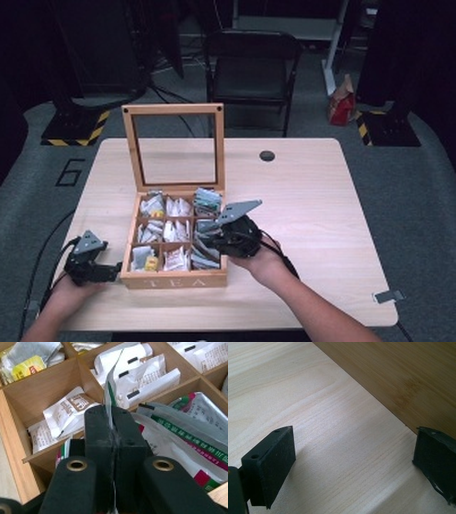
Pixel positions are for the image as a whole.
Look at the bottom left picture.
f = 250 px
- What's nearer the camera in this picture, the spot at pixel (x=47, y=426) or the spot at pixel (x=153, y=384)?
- the spot at pixel (x=153, y=384)
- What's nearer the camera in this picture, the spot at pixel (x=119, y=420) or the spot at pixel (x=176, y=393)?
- the spot at pixel (x=119, y=420)
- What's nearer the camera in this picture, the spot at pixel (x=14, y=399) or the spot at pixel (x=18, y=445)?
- the spot at pixel (x=18, y=445)
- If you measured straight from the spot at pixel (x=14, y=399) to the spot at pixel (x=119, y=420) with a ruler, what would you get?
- 137mm
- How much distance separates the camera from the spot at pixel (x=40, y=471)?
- 170mm
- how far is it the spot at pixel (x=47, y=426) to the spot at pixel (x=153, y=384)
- 101mm
